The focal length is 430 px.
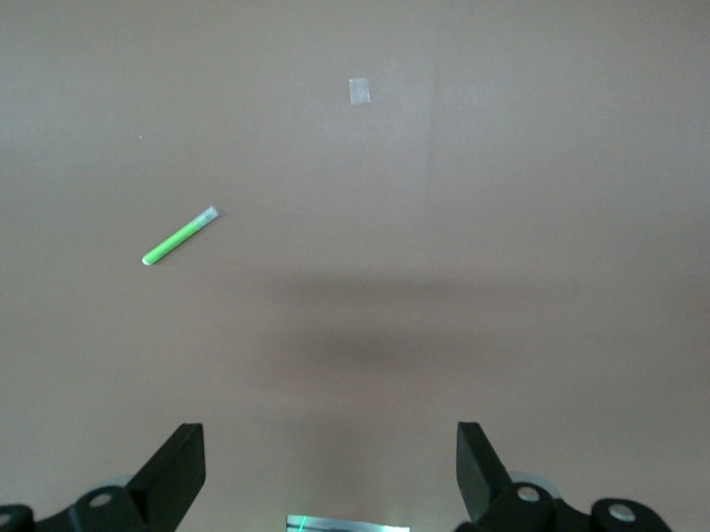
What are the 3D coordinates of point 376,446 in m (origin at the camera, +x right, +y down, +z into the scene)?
(0.027, 0.263, 0.643)

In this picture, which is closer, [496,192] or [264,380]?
[496,192]

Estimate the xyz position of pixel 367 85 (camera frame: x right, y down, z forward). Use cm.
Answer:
(1.2, -23.0, 53.4)

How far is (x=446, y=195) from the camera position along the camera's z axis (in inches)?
21.78

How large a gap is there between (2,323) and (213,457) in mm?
389

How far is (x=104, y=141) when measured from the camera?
58.4cm

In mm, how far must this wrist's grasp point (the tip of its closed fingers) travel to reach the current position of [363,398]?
481

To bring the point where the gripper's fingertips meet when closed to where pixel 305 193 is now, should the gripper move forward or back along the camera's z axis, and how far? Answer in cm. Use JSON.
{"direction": "forward", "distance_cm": 40.7}

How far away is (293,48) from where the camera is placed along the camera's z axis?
533mm

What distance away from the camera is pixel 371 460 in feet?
2.13

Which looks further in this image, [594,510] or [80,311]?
[80,311]

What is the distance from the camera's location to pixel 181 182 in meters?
0.59

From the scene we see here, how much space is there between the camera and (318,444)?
653mm

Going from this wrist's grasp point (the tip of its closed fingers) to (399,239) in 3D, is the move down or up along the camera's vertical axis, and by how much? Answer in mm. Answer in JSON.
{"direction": "up", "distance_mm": 103}

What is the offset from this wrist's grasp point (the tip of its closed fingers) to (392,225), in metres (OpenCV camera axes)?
(0.055, -0.122, 0.404)

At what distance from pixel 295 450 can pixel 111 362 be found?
1.034 ft

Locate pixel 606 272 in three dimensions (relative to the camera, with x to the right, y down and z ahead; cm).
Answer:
(32.1, 0.2, 55.3)

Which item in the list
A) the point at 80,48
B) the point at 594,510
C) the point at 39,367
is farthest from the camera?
the point at 39,367

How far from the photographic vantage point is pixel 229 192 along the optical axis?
22.91 inches

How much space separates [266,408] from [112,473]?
304 mm

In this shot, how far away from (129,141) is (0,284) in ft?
1.03

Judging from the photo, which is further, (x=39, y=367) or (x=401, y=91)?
(x=39, y=367)

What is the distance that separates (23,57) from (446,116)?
22.24 inches

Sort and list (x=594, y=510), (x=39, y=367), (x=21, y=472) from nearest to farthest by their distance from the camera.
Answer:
(x=594, y=510) → (x=39, y=367) → (x=21, y=472)

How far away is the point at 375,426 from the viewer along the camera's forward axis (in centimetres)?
63.6

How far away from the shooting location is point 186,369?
2.128ft

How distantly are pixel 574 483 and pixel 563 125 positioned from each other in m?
0.50
